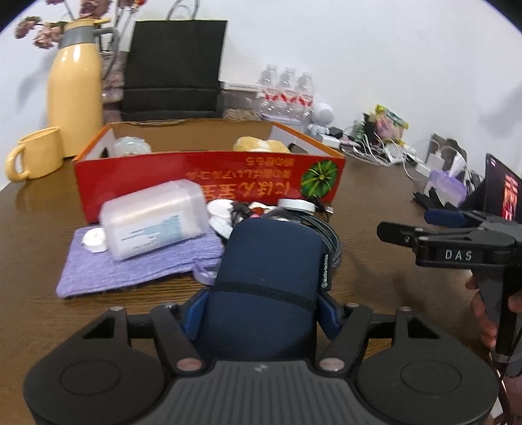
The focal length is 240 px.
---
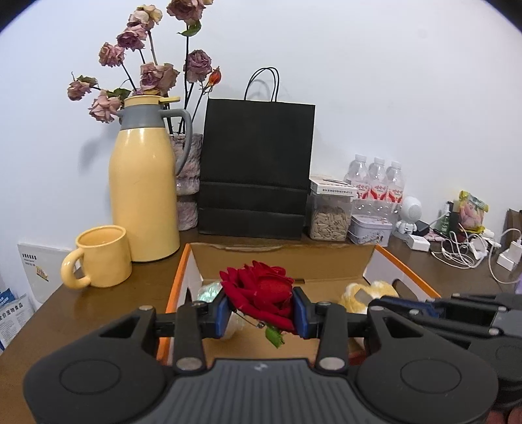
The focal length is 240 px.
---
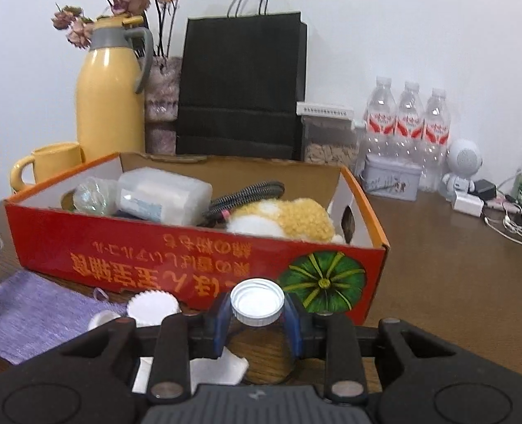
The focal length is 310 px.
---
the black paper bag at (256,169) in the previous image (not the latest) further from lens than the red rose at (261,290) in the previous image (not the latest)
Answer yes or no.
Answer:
Yes.
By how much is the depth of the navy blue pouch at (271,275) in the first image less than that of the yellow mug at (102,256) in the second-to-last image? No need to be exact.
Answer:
19 cm.
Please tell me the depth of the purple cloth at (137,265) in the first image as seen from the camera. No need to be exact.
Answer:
17 cm.
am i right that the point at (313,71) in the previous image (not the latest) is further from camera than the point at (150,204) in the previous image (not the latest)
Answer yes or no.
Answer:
Yes.
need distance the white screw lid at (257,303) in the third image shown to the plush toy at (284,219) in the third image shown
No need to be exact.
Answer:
14 cm.
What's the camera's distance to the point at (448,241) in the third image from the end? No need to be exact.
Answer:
13 cm.
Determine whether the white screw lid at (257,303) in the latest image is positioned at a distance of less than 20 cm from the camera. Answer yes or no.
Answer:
Yes.
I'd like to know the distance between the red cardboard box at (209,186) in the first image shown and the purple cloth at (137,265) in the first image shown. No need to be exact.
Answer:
12 cm.
